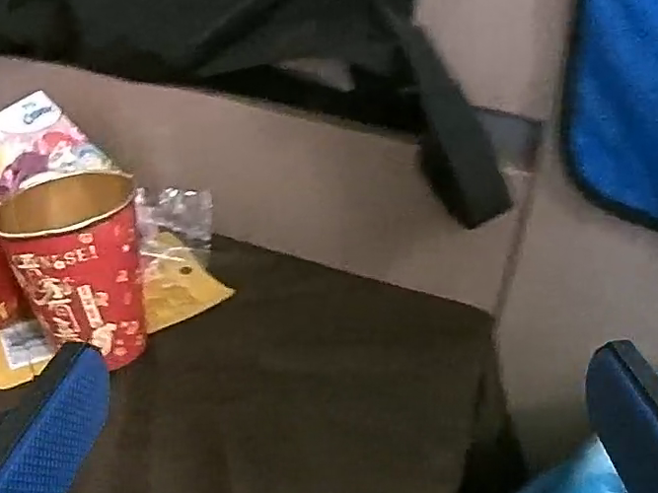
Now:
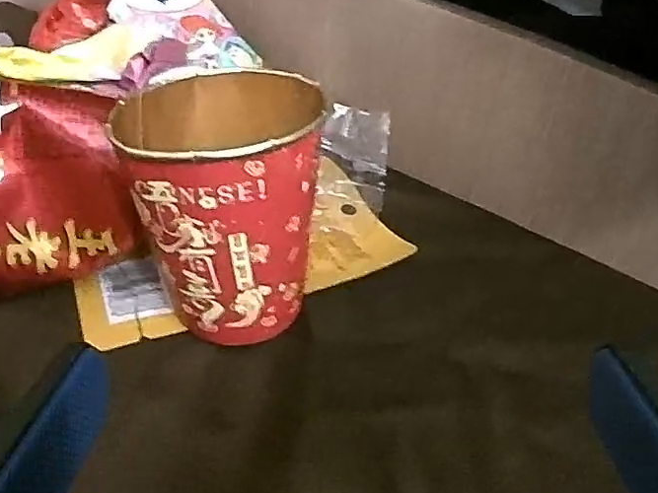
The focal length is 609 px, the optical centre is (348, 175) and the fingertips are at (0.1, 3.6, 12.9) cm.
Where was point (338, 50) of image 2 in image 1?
[170, 147]
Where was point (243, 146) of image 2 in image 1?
[79, 222]
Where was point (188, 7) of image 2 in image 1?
[49, 125]
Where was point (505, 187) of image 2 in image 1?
[309, 237]
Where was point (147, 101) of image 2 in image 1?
[17, 200]
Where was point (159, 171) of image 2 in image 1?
[25, 246]
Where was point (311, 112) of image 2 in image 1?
[126, 195]
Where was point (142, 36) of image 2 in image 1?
[11, 153]
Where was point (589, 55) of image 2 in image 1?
[355, 122]
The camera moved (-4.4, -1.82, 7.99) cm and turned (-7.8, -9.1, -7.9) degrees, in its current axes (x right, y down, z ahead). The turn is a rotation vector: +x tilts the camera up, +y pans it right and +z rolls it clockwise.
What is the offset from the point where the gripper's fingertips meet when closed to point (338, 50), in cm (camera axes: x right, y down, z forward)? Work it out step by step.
In image 1: (170, 147)
Lens distortion: too large to triangulate
Depth ≈ 32.3 cm
Right of the camera = (x − centre x) × depth / focal length = (338 − 348) × 32.3 / 609 = -0.5 cm
Down from the camera = (y − centre y) × depth / focal length = (50 − 175) × 32.3 / 609 = -6.6 cm
From the fingertips = (right, down, depth) − fingertips = (-0.5, -6.6, 32.3) − (0.1, 3.6, 12.9) = (-0.6, -10.2, 19.4) cm
Would the fingertips close on that exact spot? no
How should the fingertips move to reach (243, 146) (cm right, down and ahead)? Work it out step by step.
In image 1: (79, 222)
Lens distortion: too large to triangulate
Depth ≈ 22.8 cm
Right of the camera = (x − centre x) × depth / focal length = (243 − 348) × 22.8 / 609 = -3.9 cm
Down from the camera = (y − centre y) × depth / focal length = (146 − 175) × 22.8 / 609 = -1.1 cm
From the fingertips = (right, down, depth) − fingertips = (-3.9, -1.1, 22.8) − (0.1, 3.6, 12.9) = (-4.0, -4.7, 9.9) cm
Would the fingertips close on that exact spot? no
